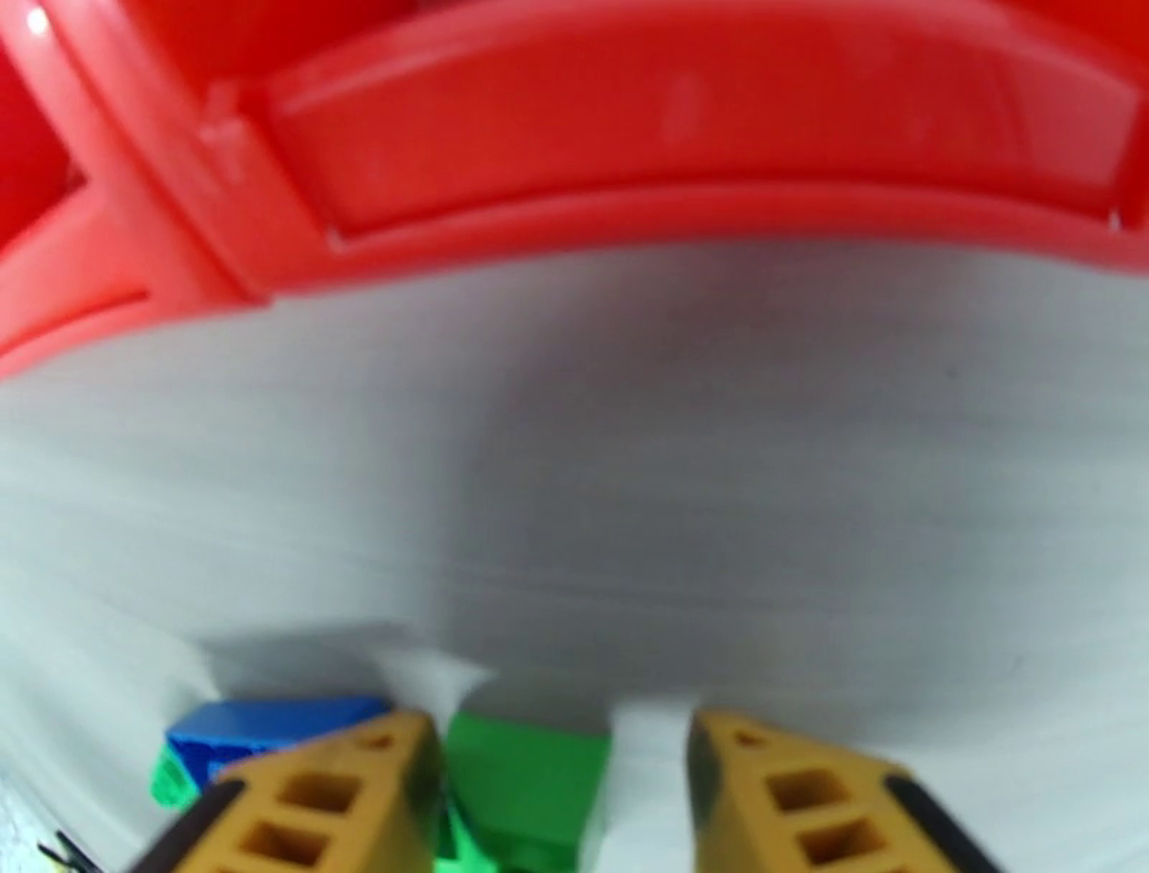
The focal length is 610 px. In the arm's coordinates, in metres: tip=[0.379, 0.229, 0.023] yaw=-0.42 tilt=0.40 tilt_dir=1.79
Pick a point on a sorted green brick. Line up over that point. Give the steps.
Sorted green brick: at (524, 783)
Going straight down, the gripper lands at: (599, 703)
Offset right in the image ≈ -0.010 m
Offset up in the image ≈ -0.011 m
Image right, in the arm's axes = (cos(yaw), sin(yaw)) = (cos(-0.42), sin(-0.42)) = (0.913, -0.408)
Image up, in the arm's axes = (-sin(yaw), cos(yaw)) = (0.408, 0.913)
Move = offset right × image right + offset up × image up = -0.010 × (0.913, -0.408) + (-0.011) × (0.408, 0.913) = (-0.014, -0.006) m
New position = tip + move = (0.379, 0.229) + (-0.014, -0.006) = (0.365, 0.223) m
Distance to move = √((-0.014)² + (-0.006)²) = 0.015 m
Lined up before the move (within 0.02 m)? 0.015 < 0.02, so yes
